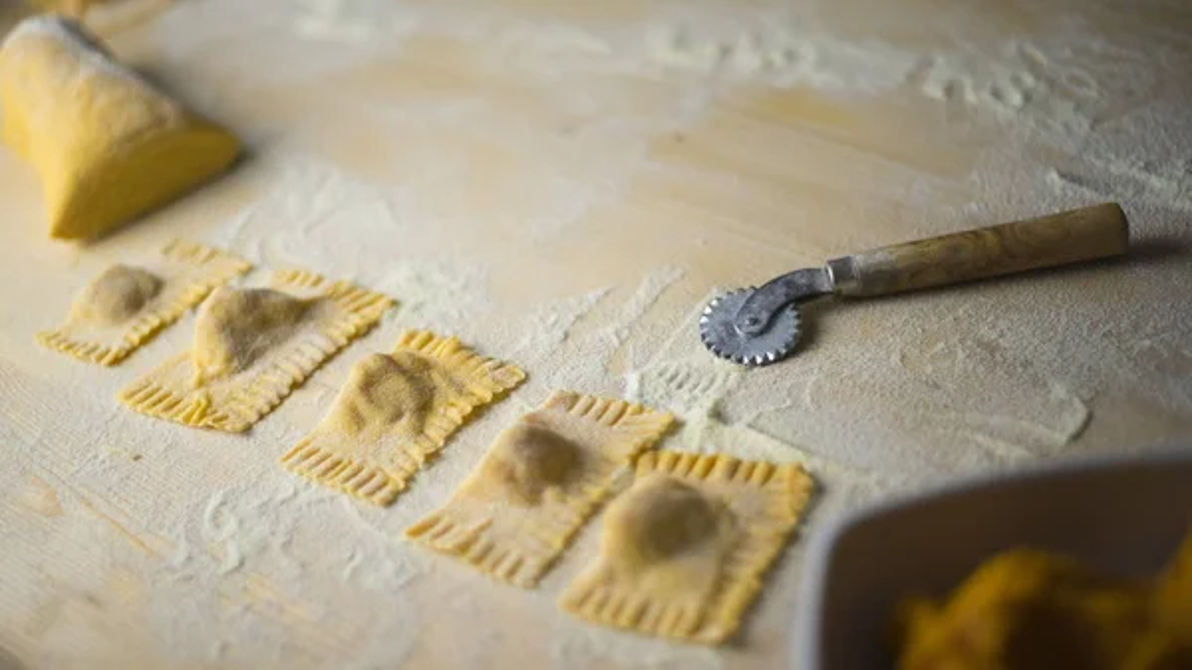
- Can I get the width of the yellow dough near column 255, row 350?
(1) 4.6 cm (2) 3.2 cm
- 1
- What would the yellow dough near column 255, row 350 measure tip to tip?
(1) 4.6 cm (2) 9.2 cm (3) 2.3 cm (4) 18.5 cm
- 2
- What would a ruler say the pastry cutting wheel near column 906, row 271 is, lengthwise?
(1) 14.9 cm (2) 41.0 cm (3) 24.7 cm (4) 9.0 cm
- 1
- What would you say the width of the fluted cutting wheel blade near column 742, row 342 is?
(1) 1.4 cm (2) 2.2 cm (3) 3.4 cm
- 3
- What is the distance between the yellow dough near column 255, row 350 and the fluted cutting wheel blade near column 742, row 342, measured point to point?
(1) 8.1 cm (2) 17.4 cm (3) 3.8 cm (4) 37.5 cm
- 2
